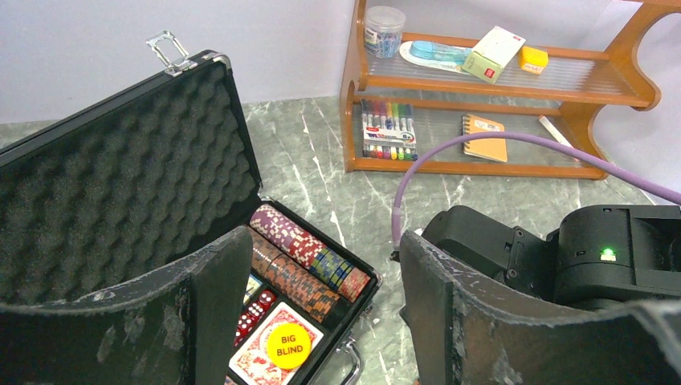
In camera coordinates, the surface at 356,247 has a depth of 0.510 m.
The direct distance between the surface at 496,297 and the surface at 343,102 works out to 0.583 m.
Measured in 3D, the distance from the surface at 328,335 to the surface at 625,260 is 0.302 m.
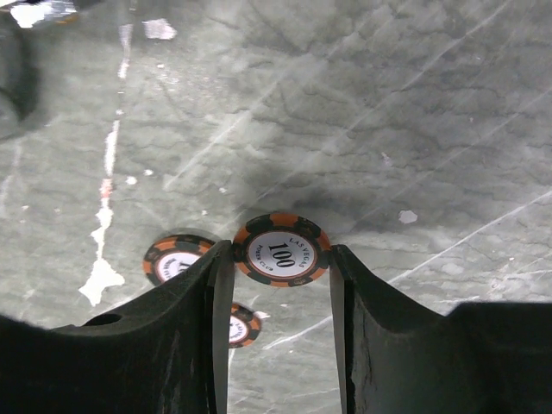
In camera coordinates, the surface at 130,247 has a depth of 0.174 m.
The direct distance between the surface at 87,70 and the surface at 134,363 works out to 0.104 m.
Measured in 3D, the distance from the surface at 501,49 to the surface at 427,264 is 0.094 m.
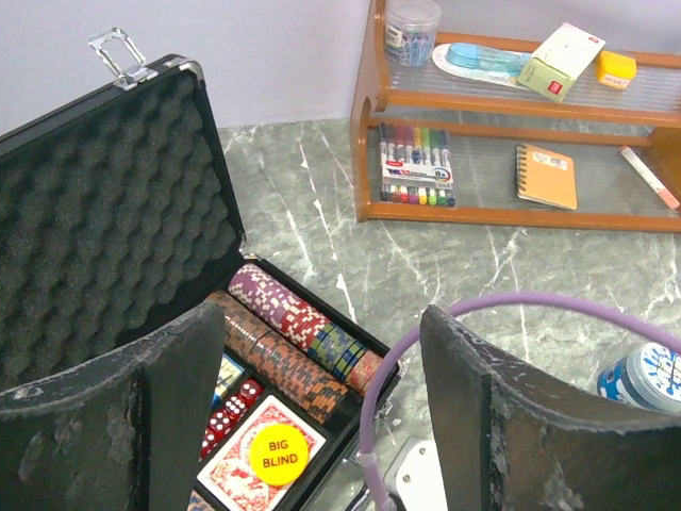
In camera coordinates, the surface at 136,178 has a depth of 0.359 m.
The direct distance between the surface at 179,83 and the surface at 494,96 works out to 0.338 m.
Measured in 3D, the distance from the surface at 276,464 to the surface at 521,52 is 0.532 m.
